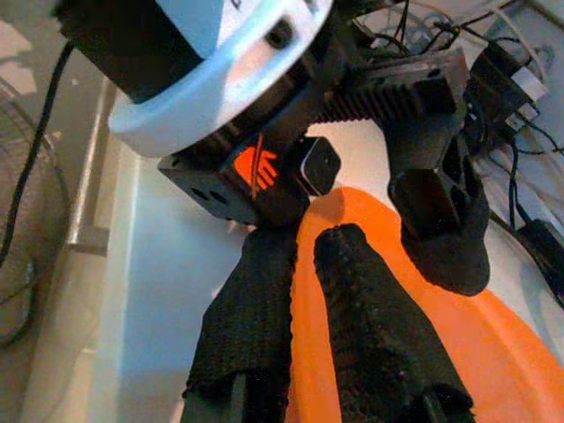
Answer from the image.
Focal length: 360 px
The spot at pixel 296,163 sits 10.6cm from the camera.
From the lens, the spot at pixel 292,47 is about 7.5cm away.
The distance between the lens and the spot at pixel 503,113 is 47.8cm.
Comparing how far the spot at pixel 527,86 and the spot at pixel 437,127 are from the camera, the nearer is the spot at pixel 437,127.
